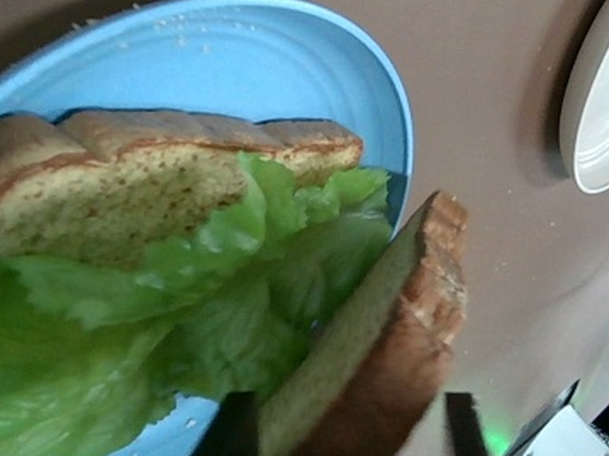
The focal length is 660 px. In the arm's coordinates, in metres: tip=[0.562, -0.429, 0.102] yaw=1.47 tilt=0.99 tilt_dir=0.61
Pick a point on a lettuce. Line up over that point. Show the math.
Lettuce: pixel (168, 324)
Where the gripper would land: (281, 356)
Gap right in the image ≈ -0.016 m
Gap up in the image ≈ -0.006 m (measured parallel to the ground, though from here the point appears above the landing spot)
Image right, in the arm's axes = (cos(yaw), sin(yaw)) = (cos(1.47), sin(1.47)) = (0.101, 0.995)
Image up, in the arm's axes = (-sin(yaw), cos(yaw)) = (-0.995, 0.101)
Move = gap right · image right + gap up · image up = -0.016 · (0.101, 0.995) + (-0.006) · (-0.995, 0.101) = (0.004, -0.017) m
New position = tip + move = (0.562, -0.429) + (0.004, -0.017) = (0.566, -0.446) m
Length of the move = √(0.004² + (-0.017)²) = 0.017 m
Already lined up (within 0.02 m)? 0.017 < 0.02, so yes
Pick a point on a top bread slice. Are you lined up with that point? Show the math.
Top bread slice: pixel (362, 350)
Where the gripper would land: (281, 356)
Gap right in the image ≈ 0.002 m
Gap up in the image ≈ 0.038 m
Image right, in the arm's axes = (cos(yaw), sin(yaw)) = (cos(1.47), sin(1.47)) = (0.101, 0.995)
Image up, in the arm's axes = (-sin(yaw), cos(yaw)) = (-0.995, 0.101)
Move = gap right · image right + gap up · image up = 0.002 · (0.101, 0.995) + 0.038 · (-0.995, 0.101) = (-0.038, 0.006) m
New position = tip + move = (0.562, -0.429) + (-0.038, 0.006) = (0.524, -0.423) m
Length of the move = √((-0.038)² + 0.006²) = 0.038 m
Lined up (within 0.02 m)? 0.038 ≥ 0.02, so no
